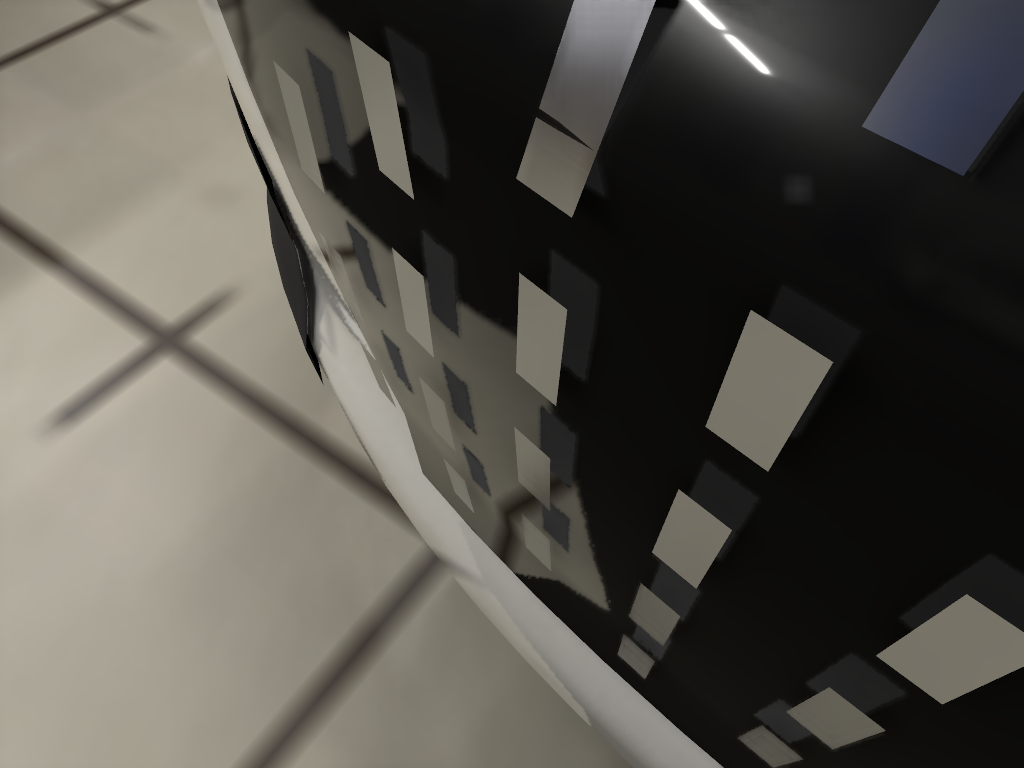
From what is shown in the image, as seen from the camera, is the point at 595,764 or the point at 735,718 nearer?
the point at 735,718

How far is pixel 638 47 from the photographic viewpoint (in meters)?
0.120

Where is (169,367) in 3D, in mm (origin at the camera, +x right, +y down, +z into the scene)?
(-374, -18, 844)

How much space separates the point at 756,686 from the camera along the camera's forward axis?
22.5 centimetres

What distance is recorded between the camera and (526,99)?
0.437 feet

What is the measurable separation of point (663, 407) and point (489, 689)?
0.563m

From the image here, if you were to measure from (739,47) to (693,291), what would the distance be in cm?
3.9

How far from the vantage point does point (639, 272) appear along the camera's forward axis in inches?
5.49

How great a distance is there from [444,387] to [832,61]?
177 mm

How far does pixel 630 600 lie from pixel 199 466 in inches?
24.63

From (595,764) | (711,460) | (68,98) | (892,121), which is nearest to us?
(892,121)

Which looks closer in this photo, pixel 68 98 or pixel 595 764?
pixel 595 764

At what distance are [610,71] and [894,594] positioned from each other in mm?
108

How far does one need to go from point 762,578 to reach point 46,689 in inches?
26.69

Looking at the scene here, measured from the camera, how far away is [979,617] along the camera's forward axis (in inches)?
4.96

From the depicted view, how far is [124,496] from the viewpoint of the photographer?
751 millimetres

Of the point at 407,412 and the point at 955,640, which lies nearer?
the point at 955,640

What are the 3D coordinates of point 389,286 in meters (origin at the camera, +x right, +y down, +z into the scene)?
(-0.039, -0.031, 0.244)

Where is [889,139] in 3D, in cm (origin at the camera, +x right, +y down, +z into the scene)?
(4.8, -3.1, 9.9)

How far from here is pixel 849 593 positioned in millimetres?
156

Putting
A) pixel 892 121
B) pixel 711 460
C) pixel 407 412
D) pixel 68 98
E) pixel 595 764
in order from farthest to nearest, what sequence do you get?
pixel 68 98 > pixel 595 764 > pixel 407 412 > pixel 711 460 > pixel 892 121

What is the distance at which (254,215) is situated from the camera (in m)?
0.993

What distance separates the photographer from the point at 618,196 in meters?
0.130
